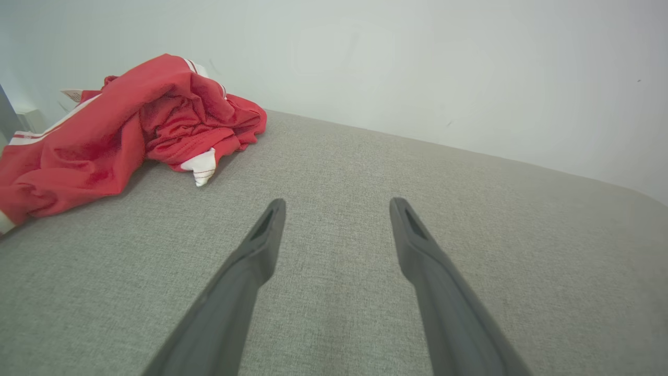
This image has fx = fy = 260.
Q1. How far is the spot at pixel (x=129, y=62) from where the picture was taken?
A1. The camera is 60.2 cm from the spot at pixel (x=129, y=62).

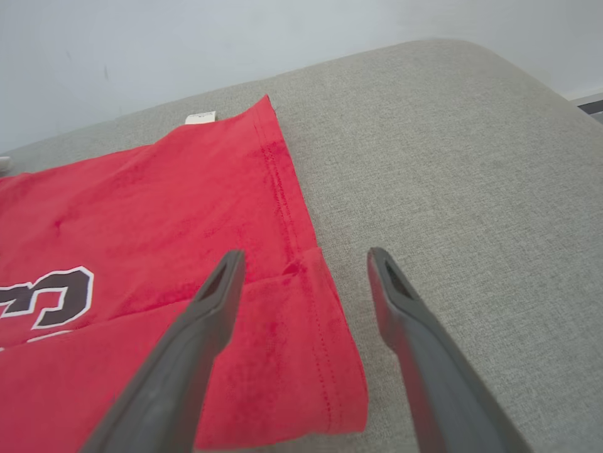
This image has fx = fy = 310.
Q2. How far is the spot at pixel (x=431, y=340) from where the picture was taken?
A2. The camera is 6.8 cm from the spot at pixel (x=431, y=340).

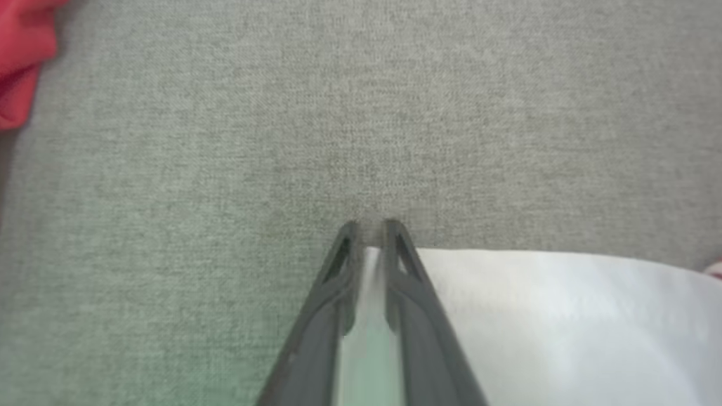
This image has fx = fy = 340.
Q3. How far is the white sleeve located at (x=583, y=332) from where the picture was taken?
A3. The camera is 9.0 cm from the white sleeve located at (x=583, y=332).

